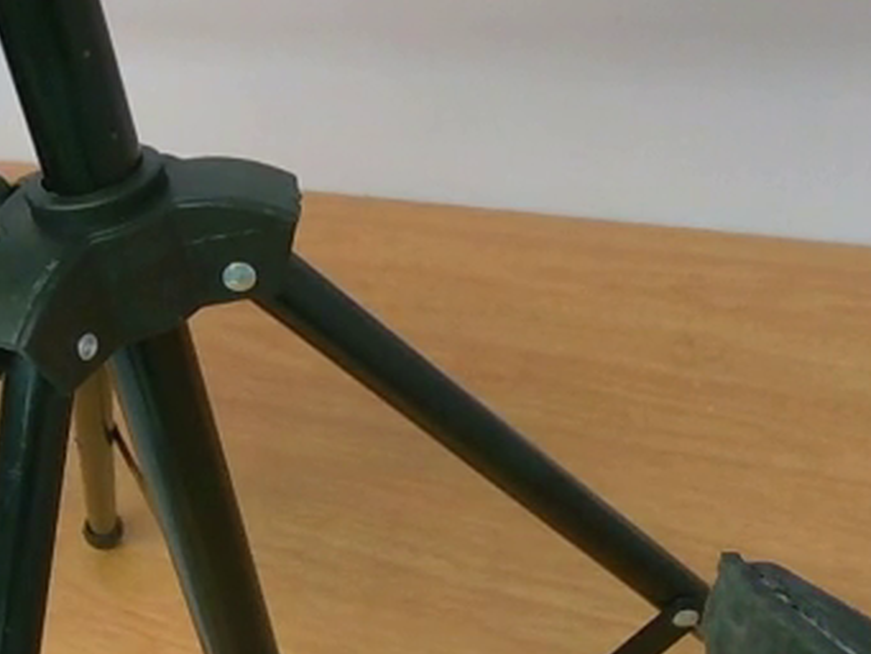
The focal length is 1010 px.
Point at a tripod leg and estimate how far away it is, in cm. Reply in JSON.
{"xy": [162, 384], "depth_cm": 19.3}
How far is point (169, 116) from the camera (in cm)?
80.3
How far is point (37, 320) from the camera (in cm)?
16.6
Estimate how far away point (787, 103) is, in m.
0.569
